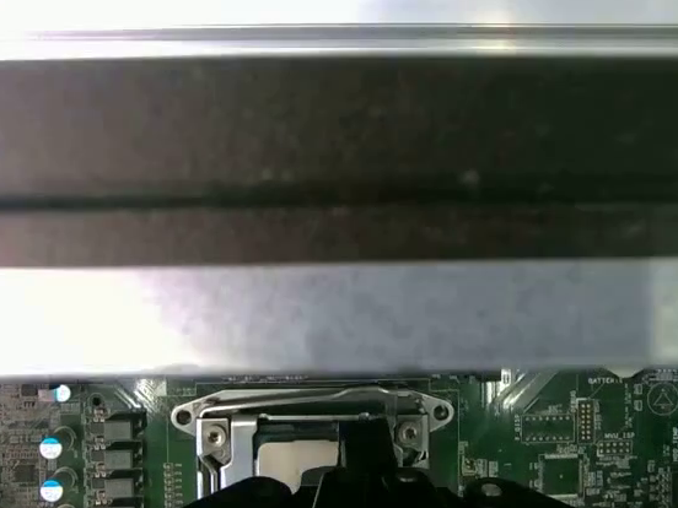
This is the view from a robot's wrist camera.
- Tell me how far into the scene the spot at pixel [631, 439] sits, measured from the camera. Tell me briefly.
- 18.2 centimetres from the camera.
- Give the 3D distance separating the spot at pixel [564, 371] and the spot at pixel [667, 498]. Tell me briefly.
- About 6.3 centimetres apart.
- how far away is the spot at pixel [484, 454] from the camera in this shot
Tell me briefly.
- About 18.0 centimetres from the camera.
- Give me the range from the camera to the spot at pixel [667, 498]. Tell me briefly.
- Around 18.3 centimetres.
